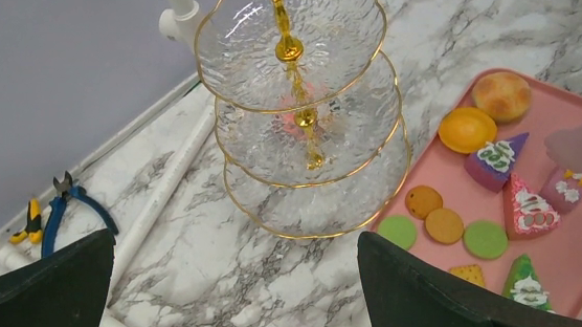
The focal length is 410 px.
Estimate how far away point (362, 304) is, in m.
0.475
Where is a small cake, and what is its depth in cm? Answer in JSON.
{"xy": [530, 217], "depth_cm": 43.0}
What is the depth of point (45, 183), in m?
0.652
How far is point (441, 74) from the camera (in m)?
0.563
